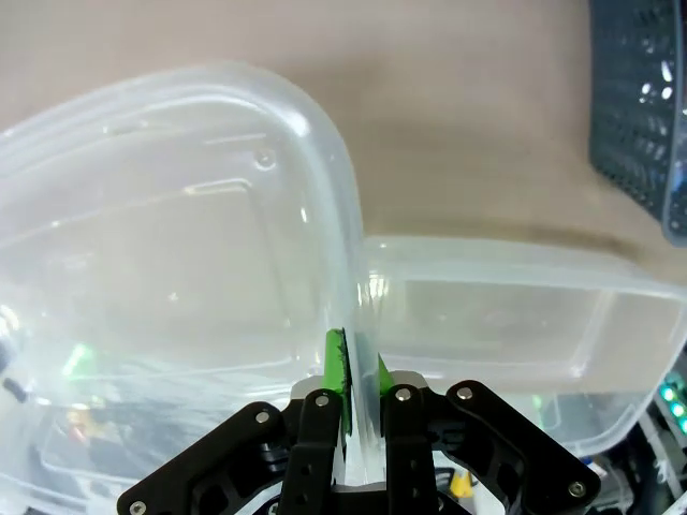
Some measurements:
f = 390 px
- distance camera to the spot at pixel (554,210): 311 millimetres
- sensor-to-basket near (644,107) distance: 188 millimetres
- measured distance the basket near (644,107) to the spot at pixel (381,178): 212 millimetres
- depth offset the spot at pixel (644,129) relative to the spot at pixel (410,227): -136 millimetres
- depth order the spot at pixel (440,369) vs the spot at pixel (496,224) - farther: The spot at pixel (440,369)
